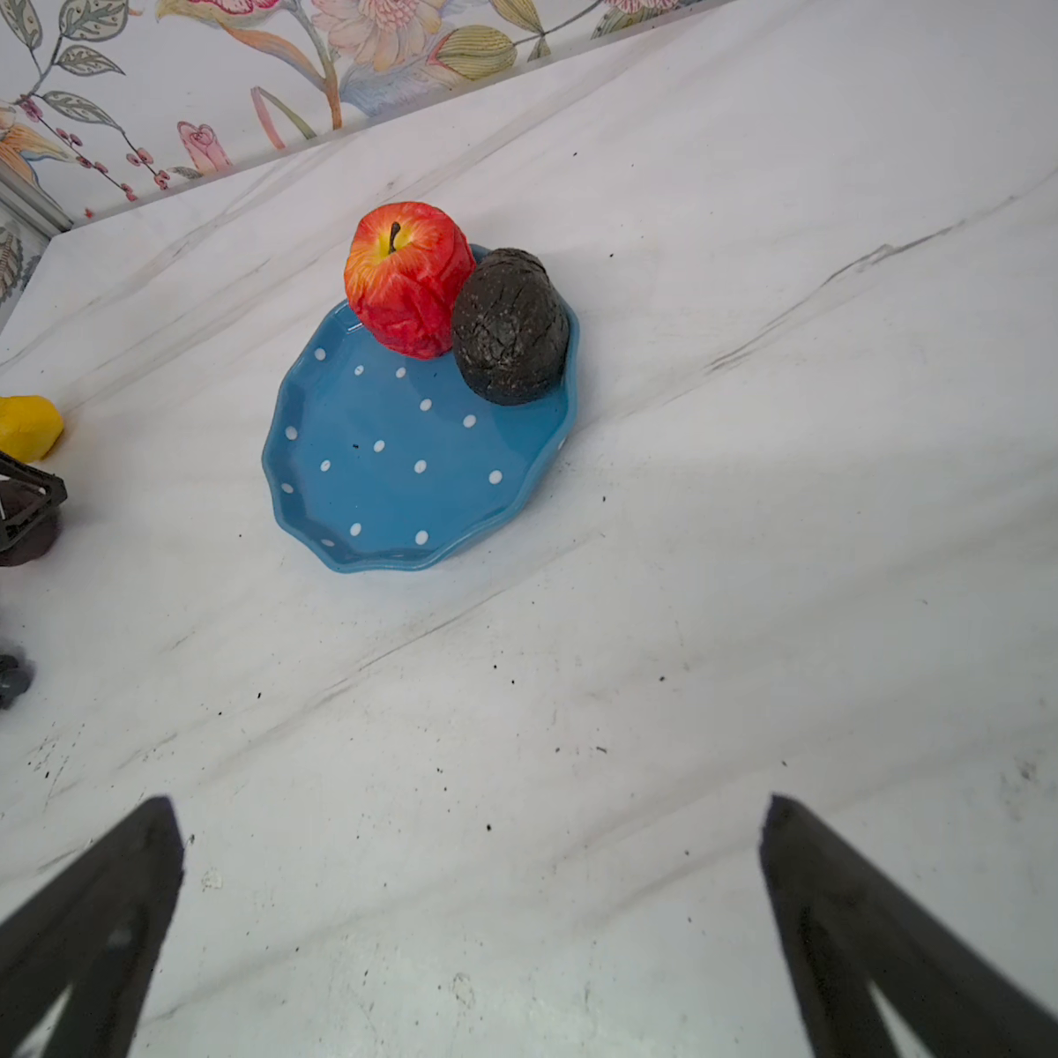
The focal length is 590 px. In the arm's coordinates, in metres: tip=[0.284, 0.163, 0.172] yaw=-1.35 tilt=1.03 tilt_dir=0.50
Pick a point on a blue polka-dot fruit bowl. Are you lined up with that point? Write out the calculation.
Blue polka-dot fruit bowl: at (403, 468)
Where the gripper would land if it went straight down: (645, 853)
Gap right in the picture ~ -0.106 m
Gap up in the picture ~ 0.175 m
Picture right, in the arm's axes = (cos(yaw), sin(yaw)) = (cos(-1.35), sin(-1.35)) = (0.219, -0.976)
Picture up, in the arm's axes = (-sin(yaw), cos(yaw)) = (0.976, 0.219)
Move = gap right * picture right + gap up * picture up = -0.106 * (0.219, -0.976) + 0.175 * (0.976, 0.219) = (0.148, 0.142) m
New position = tip + move = (0.284, 0.163) + (0.148, 0.142) = (0.432, 0.305) m
Distance to move = sqrt(0.148**2 + 0.142**2) = 0.205 m
Lined up (within 0.02 m)? 0.205 >= 0.02, so no
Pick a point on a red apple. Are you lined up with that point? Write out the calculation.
Red apple: at (409, 255)
Where the gripper would land if it went straight down: (645, 853)
Gap right in the picture ~ -0.070 m
Gap up in the picture ~ 0.246 m
Picture right, in the arm's axes = (cos(yaw), sin(yaw)) = (cos(-1.35), sin(-1.35)) = (0.219, -0.976)
Picture up, in the arm's axes = (-sin(yaw), cos(yaw)) = (0.976, 0.219)
Move = gap right * picture right + gap up * picture up = -0.070 * (0.219, -0.976) + 0.246 * (0.976, 0.219) = (0.225, 0.122) m
New position = tip + move = (0.284, 0.163) + (0.225, 0.122) = (0.509, 0.285) m
Distance to move = sqrt(0.225**2 + 0.122**2) = 0.256 m
Lined up (within 0.02 m)? 0.256 >= 0.02, so no
